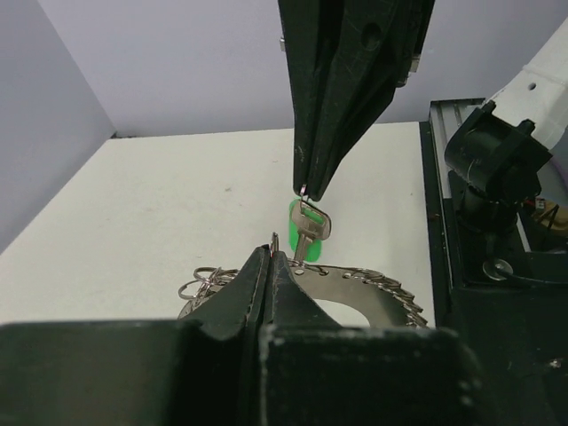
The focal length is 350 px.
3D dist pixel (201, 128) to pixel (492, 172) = 0.637 meters
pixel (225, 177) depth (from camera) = 0.628 meters
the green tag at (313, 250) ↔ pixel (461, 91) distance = 0.589 meters
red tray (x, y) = not found
